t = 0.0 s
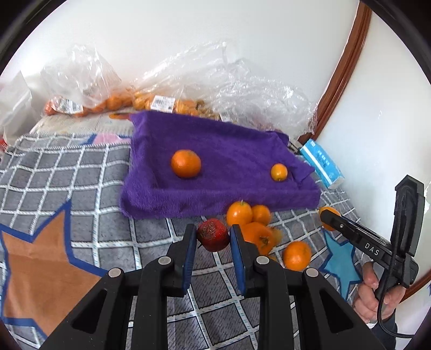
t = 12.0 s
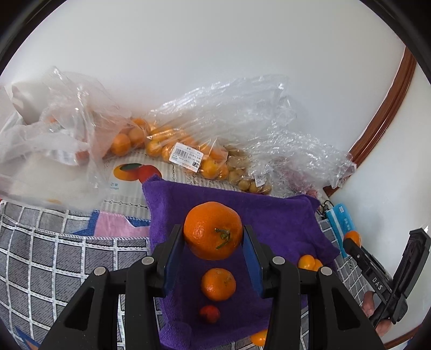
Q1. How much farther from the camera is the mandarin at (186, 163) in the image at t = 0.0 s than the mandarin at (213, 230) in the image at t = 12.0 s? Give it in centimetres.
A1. 10.7 cm.

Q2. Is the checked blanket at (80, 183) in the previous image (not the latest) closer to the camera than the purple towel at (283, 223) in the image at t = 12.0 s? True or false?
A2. True.

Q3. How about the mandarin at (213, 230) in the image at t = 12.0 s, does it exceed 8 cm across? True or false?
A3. False.

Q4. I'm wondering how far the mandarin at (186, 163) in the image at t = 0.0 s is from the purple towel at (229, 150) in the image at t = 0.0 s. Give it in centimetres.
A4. Around 14.0 cm.

